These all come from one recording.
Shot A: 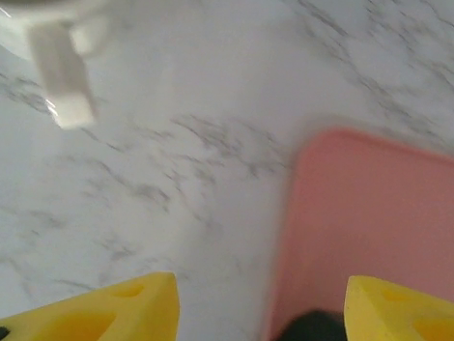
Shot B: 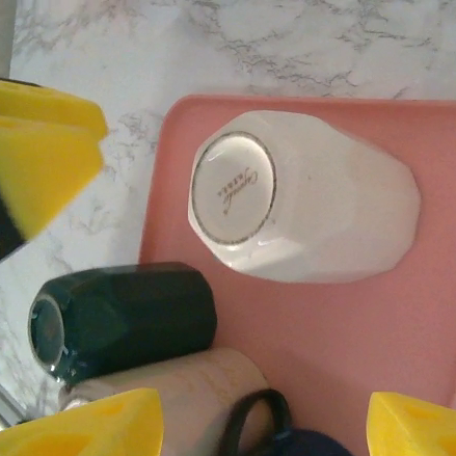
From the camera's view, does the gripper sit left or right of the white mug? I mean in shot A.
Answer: right
